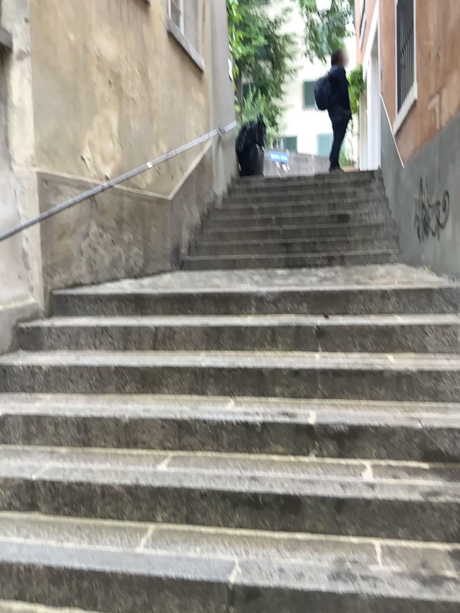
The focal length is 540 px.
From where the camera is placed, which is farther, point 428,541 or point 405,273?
point 405,273

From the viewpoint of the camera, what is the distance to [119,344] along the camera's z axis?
3.02 meters

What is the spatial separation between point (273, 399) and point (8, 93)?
2382 millimetres

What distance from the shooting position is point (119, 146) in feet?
14.3

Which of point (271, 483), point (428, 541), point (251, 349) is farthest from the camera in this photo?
point (251, 349)

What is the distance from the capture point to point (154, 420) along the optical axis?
2.41 meters

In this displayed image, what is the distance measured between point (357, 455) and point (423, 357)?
26.6 inches

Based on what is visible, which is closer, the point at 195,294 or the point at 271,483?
the point at 271,483

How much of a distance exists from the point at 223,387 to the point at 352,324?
78cm

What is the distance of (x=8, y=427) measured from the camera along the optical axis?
2.55 meters

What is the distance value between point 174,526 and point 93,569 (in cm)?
35

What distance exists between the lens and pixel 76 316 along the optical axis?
127 inches

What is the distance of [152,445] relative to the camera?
2.39 m

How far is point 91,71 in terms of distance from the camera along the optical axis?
391cm

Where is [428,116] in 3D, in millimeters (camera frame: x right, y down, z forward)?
(1354, -1296, 3672)

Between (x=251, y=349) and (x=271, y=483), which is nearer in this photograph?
(x=271, y=483)

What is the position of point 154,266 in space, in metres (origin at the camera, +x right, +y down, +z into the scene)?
(-0.65, -0.35, 4.69)

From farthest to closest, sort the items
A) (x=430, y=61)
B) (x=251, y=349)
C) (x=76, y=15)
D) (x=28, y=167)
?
(x=76, y=15) → (x=430, y=61) → (x=28, y=167) → (x=251, y=349)

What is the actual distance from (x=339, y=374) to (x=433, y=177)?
1.91 metres

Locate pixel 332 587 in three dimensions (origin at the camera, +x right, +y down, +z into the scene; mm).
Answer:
(318, 874, 1705)

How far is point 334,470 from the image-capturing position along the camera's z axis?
6.99 feet

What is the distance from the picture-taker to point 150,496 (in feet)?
6.83

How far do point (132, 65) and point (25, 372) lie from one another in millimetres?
2974
